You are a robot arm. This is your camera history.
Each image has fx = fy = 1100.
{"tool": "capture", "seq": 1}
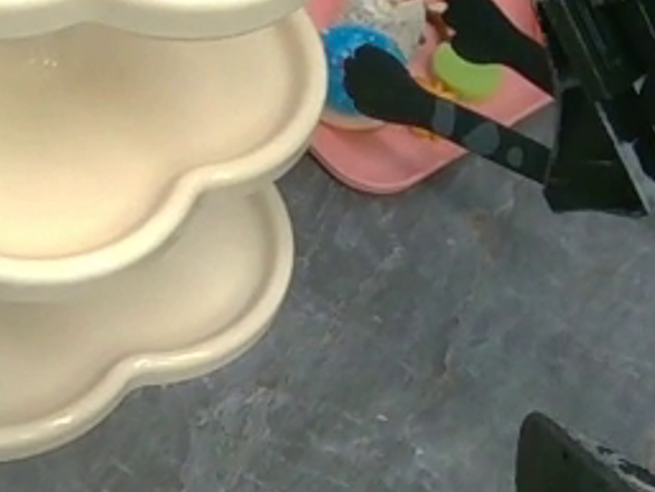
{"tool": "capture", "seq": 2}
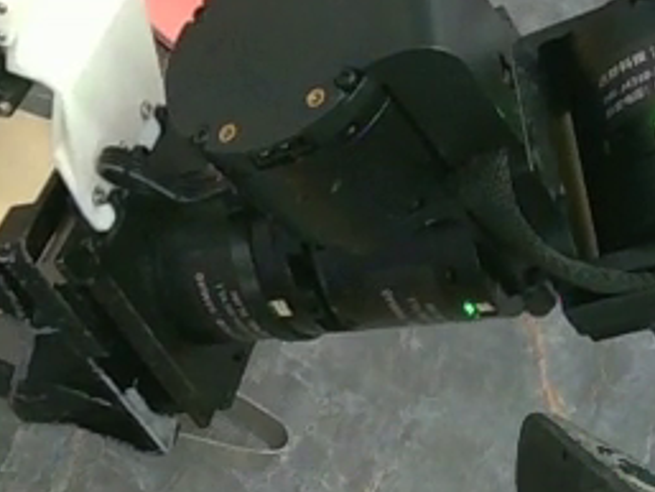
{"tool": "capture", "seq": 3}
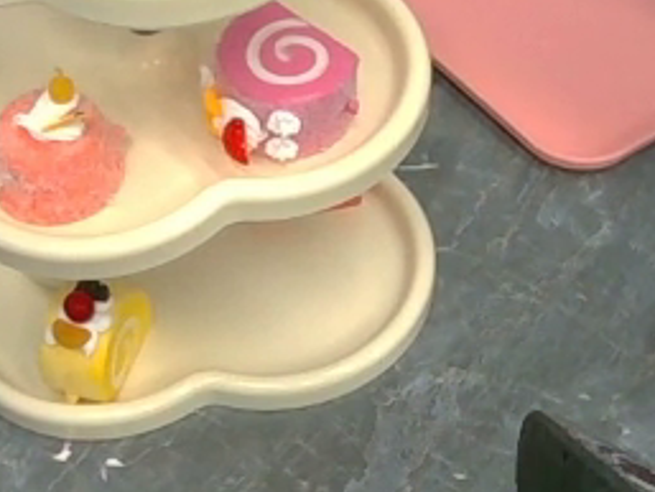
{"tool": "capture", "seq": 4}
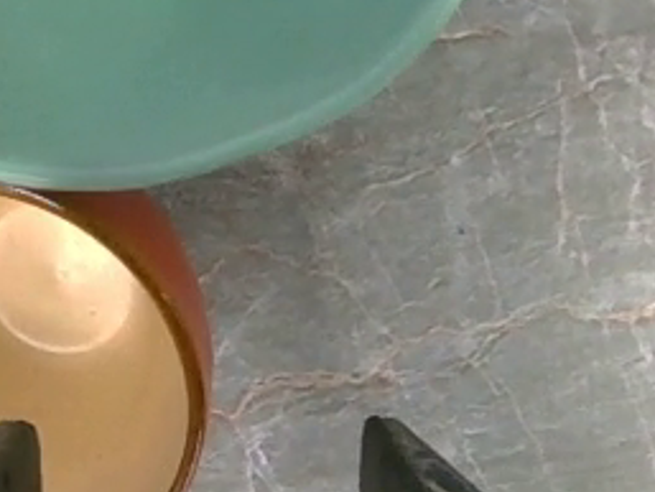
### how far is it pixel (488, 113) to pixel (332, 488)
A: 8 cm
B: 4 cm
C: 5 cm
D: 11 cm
A

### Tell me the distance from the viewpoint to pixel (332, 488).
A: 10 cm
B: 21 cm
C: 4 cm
B

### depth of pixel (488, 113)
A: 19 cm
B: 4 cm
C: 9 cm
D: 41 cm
A

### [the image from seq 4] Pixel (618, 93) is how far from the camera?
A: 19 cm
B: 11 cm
A

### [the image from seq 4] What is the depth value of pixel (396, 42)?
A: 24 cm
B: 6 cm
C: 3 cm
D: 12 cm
D

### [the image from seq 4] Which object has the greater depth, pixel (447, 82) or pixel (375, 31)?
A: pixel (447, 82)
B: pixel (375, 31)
A

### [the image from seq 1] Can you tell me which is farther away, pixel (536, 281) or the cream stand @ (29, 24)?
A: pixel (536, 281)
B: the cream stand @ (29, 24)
A

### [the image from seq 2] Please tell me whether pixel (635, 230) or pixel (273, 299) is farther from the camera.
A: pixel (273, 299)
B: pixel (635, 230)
A

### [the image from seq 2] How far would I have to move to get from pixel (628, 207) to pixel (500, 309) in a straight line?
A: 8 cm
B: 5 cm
B

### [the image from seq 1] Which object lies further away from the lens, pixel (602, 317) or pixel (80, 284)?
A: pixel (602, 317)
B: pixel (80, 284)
A

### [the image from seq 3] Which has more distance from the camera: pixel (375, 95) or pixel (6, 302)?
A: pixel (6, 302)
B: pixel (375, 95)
A

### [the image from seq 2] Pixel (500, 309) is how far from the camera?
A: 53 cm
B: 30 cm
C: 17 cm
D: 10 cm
B

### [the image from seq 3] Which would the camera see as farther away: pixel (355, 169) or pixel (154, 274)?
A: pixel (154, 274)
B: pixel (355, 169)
A

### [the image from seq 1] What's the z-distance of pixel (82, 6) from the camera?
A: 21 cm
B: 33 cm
B

